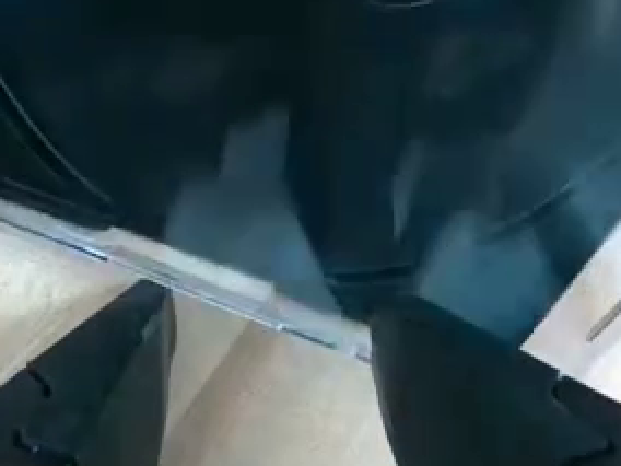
Q1. Give me the range from the camera to the spot at (462, 423). Roughly is fine. Say it as you would aloud.
A1. Eighty millimetres.

Q2. Is the spot at (243, 397) nearer to the point the photo was taken from than the spot at (436, 329)? (yes/no)
A2. No.

Q3. Is the camera more than 40 millimetres away from the spot at (119, 333)? (yes/no)
A3. Yes.

Q4. Not the pixel distance, the real one: how far is the spot at (243, 397) from the spot at (462, 423)? Roughly is fine. Say it as you would aloud.
A4. Forty-four millimetres.

Q5. Could you figure out which of the spot at (239, 436) and the spot at (99, 316) is farther away?
A5. The spot at (239, 436).

Q6. Camera distance of the spot at (119, 383)? Roughly is fine. Say it as you would aloud.
A6. Seventy-one millimetres.

Q7. Please estimate how far the spot at (119, 383) lies from the spot at (239, 436). Roughly is fine. Say it as you would aloud.
A7. Forty-five millimetres.

